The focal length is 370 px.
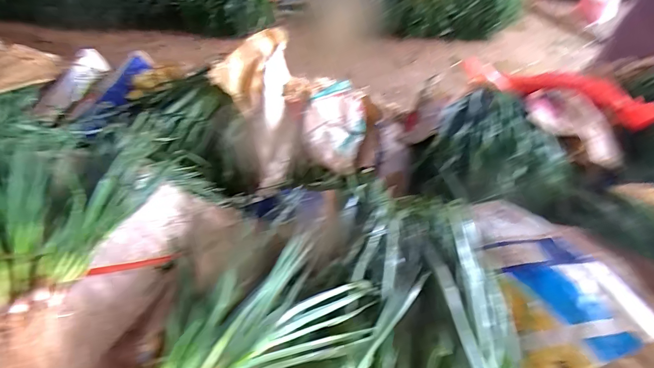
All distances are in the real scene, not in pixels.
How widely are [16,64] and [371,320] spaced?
4.988 ft

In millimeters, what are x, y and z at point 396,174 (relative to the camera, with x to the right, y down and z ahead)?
(218, -31, 1165)

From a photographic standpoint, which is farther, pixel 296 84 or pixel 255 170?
pixel 296 84

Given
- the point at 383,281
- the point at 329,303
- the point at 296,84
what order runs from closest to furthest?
the point at 329,303 → the point at 383,281 → the point at 296,84

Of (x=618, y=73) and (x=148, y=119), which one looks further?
(x=618, y=73)

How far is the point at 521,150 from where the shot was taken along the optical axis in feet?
3.334

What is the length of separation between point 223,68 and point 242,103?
0.119m

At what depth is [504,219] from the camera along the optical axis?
2.952 feet

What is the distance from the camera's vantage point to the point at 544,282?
71.7cm

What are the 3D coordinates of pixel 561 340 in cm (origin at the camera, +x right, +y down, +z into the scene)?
(39.4, 26.3, 62.1)

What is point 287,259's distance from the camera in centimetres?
70.5

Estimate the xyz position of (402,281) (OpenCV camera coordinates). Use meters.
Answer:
(0.131, 0.170, 0.642)

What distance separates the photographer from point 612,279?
27.92 inches

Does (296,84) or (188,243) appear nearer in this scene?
(188,243)

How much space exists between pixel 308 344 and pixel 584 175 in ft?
3.255

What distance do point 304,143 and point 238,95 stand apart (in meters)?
0.263

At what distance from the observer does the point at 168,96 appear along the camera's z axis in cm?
117.1

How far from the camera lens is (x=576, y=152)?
107.9cm

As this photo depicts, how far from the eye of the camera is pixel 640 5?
160.9 centimetres

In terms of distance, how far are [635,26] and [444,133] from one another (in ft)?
3.945

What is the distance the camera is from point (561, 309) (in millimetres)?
667

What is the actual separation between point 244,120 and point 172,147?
237mm

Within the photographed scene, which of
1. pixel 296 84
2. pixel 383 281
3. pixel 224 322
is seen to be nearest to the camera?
pixel 224 322
